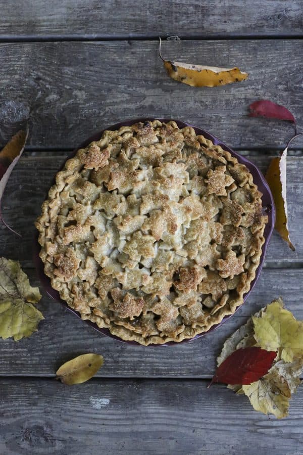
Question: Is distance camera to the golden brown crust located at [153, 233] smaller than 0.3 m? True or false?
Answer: false

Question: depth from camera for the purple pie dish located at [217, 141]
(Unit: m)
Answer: 0.776 m or so.

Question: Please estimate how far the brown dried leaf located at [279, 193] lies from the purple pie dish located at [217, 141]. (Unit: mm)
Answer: Approximately 114 mm.

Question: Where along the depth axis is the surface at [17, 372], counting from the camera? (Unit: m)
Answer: Around 0.882 m.

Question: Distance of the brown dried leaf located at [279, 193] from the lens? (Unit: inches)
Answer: About 32.9 in from the camera.

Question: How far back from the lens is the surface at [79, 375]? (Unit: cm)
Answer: It's roughly 87.2 cm from the lens.

